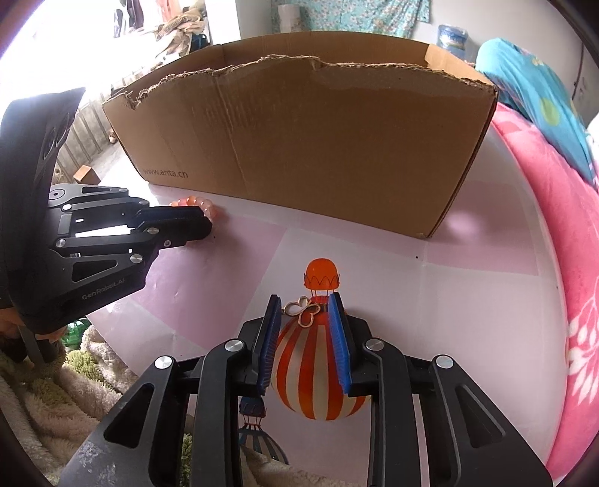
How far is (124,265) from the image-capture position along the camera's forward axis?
87mm

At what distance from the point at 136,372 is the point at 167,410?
0.089m

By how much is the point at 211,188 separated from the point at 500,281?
0.228m

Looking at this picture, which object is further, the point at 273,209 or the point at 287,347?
the point at 273,209

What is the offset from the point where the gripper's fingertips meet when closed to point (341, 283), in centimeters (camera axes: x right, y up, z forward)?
(2.0, 1.5, 0.1)

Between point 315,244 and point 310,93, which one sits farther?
point 315,244

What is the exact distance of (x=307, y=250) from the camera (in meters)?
0.144

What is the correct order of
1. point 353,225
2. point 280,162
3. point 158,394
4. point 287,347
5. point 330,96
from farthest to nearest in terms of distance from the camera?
point 353,225, point 280,162, point 287,347, point 330,96, point 158,394

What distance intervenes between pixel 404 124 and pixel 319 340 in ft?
0.336

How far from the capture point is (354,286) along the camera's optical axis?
12.9cm

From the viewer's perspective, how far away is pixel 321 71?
0.232 feet

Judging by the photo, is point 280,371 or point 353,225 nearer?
point 280,371

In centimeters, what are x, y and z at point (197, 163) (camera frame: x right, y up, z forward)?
(-7.9, 6.1, 14.8)

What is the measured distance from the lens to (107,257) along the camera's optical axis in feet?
0.278

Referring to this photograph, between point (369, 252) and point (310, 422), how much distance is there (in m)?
0.104

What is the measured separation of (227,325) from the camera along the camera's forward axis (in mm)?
119

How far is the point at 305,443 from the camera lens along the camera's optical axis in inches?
3.28

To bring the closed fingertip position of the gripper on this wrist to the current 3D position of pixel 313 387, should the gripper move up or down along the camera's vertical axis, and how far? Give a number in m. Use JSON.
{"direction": "down", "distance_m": 0.025}

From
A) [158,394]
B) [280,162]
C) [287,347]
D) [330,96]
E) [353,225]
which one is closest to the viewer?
[158,394]

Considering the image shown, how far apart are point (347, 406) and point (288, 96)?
0.140 m

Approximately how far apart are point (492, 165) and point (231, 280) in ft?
0.871

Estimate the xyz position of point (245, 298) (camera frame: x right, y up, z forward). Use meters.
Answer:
(-0.035, -0.030, 0.129)

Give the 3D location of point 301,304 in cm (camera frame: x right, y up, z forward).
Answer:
(-0.2, -3.1, 12.0)

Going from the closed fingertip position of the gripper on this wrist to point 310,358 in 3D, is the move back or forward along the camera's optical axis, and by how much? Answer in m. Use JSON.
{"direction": "back", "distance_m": 0.034}

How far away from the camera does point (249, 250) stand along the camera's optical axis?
147 mm

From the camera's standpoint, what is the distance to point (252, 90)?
0.086m

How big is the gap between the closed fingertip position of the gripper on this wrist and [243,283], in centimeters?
4.1
